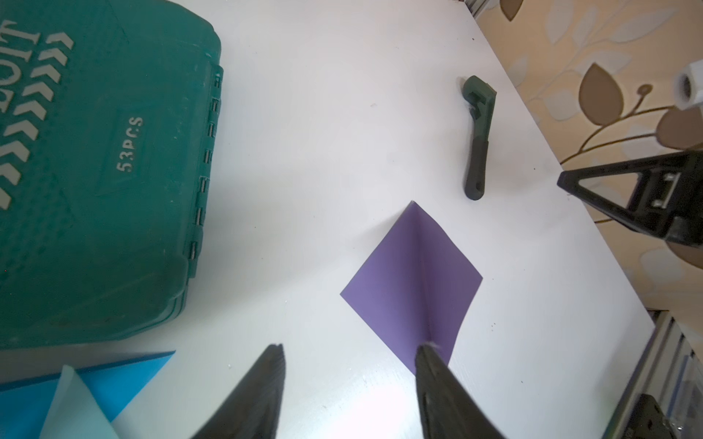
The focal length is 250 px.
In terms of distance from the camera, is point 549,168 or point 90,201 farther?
point 549,168

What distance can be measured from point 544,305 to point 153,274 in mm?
441

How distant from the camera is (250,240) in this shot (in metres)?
0.223

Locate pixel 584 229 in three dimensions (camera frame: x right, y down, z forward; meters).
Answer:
(0.419, 0.019, 0.438)

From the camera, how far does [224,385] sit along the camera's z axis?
184 millimetres

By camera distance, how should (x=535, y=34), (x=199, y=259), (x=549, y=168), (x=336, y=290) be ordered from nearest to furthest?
1. (x=199, y=259)
2. (x=336, y=290)
3. (x=549, y=168)
4. (x=535, y=34)

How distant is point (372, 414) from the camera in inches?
8.51

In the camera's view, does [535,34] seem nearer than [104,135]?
No

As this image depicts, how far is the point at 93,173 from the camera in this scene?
0.496ft

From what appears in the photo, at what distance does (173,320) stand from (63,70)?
0.572ft

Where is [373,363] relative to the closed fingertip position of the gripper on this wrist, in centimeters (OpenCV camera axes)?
(2.1, 7.7, 13.4)

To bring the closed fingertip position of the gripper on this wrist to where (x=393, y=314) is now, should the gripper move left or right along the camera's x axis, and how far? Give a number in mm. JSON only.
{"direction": "right", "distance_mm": 44}

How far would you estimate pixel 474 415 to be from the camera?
63 millimetres

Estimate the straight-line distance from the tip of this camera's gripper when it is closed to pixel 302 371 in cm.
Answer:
13.7

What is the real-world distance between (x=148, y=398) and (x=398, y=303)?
0.691 feet

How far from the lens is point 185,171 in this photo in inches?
7.00

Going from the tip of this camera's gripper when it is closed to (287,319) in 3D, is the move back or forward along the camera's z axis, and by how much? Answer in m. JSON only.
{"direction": "forward", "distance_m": 0.119}

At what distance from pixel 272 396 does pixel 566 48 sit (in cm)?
71.4

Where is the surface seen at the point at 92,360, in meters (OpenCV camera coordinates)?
(-0.172, 0.089, 0.163)

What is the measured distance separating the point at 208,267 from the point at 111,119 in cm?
11.7

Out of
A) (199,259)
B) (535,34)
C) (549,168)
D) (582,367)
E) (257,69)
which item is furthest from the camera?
(535,34)

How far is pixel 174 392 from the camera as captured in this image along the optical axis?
0.566 feet

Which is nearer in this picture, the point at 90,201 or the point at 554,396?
the point at 90,201

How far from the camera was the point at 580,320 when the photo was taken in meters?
0.359

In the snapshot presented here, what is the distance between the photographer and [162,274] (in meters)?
0.150

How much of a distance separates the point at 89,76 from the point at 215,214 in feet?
0.383

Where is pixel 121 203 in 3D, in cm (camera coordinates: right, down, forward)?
(-14.3, -0.8, 15.2)
